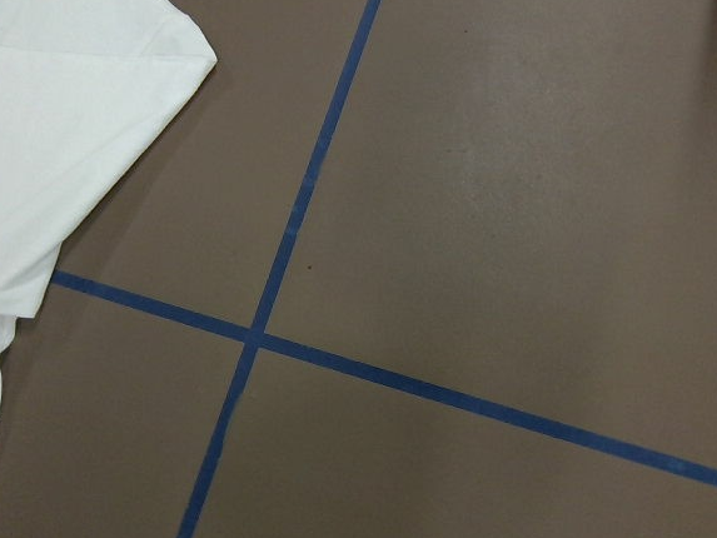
**Question:** what depth is point (x=125, y=205) at
[centimetres] Number only.
**Answer:** 41.9

**Question:** Camera-to-point (x=371, y=124) range (centimetres)? Number only.
**Answer:** 42.2

**Question:** depth of point (x=269, y=471)
[centimetres] Number only.
**Answer:** 37.2

